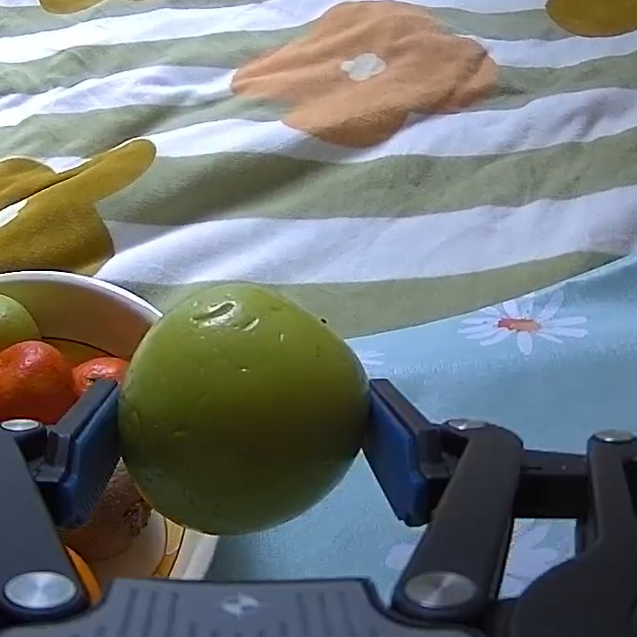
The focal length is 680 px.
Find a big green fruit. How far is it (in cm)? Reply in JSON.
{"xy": [243, 411], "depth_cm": 11.4}
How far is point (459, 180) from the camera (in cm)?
59.5
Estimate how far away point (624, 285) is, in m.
0.301
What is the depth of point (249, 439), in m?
0.114
